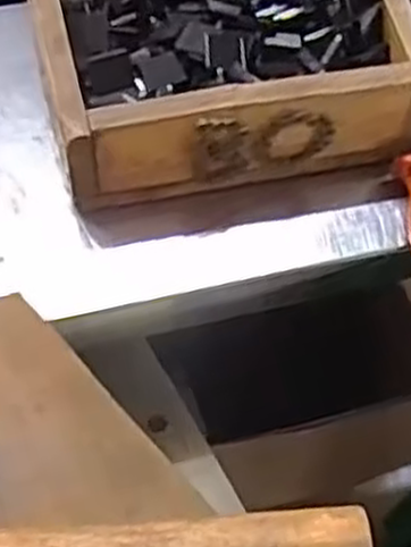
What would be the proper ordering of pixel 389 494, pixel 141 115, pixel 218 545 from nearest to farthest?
1. pixel 218 545
2. pixel 141 115
3. pixel 389 494

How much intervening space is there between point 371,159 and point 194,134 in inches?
4.04

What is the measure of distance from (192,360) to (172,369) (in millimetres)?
29

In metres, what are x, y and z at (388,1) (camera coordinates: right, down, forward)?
(0.090, -0.133, 0.442)

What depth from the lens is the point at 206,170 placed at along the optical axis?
1.424 ft

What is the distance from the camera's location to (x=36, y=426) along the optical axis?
0.358 metres

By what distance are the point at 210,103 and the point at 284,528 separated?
191 millimetres

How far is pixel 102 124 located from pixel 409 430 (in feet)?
2.166

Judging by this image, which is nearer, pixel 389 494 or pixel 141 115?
pixel 141 115

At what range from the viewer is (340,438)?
3.107ft

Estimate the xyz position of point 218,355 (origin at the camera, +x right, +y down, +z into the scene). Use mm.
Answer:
(17, 107, 1140)

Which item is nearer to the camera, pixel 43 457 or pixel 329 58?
pixel 43 457

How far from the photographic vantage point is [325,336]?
1.187 metres

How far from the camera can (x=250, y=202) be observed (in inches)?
18.33

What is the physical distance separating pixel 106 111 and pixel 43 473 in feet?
0.528

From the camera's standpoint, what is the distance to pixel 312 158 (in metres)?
0.449

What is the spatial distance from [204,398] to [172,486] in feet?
2.540

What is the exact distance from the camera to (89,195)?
43.0 cm

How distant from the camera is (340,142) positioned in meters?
0.436

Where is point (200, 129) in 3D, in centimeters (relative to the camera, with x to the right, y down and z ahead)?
(-0.2, -6.5, 40.8)

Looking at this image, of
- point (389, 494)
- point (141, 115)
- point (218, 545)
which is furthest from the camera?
point (389, 494)

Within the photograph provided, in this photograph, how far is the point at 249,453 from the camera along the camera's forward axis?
0.936 metres
